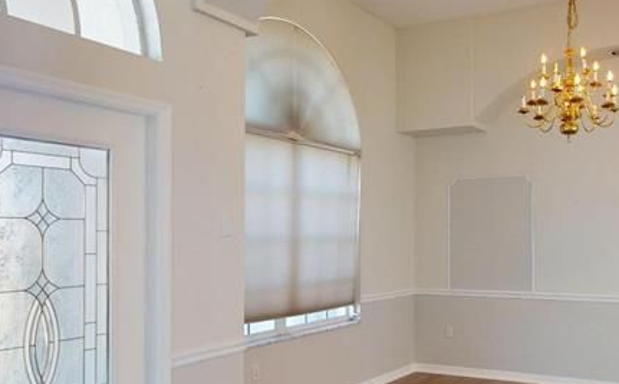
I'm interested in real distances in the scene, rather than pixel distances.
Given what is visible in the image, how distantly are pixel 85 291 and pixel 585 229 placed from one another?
192 inches

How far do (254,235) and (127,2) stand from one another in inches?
87.4

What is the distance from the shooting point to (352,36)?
20.0ft

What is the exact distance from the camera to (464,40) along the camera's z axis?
642 centimetres

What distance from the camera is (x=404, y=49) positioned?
268 inches

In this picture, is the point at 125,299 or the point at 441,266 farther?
the point at 441,266

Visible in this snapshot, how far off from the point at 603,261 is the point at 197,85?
14.6 feet

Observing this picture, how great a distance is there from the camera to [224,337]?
334 centimetres

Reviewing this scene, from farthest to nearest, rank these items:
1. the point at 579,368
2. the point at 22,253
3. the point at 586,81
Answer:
the point at 579,368 → the point at 586,81 → the point at 22,253

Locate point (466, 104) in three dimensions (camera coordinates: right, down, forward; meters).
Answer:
(1.66, -0.90, 6.34)

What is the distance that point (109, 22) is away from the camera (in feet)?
10.2

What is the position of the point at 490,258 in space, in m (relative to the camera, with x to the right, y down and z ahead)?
(1.99, 0.72, 6.48)

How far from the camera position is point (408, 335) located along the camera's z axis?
6774 millimetres

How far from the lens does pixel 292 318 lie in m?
5.28

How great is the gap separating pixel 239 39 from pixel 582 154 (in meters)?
3.99

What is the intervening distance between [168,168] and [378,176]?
3.62 metres

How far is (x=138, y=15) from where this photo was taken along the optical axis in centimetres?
313

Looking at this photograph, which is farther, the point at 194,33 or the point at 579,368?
the point at 579,368

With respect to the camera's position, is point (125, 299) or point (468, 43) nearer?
point (125, 299)

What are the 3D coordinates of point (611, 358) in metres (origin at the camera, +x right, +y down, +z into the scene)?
(2.97, 1.63, 5.66)

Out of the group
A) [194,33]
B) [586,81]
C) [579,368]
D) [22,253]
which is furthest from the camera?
[579,368]

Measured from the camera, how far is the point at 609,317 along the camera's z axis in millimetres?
5695

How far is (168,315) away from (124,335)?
0.22 m
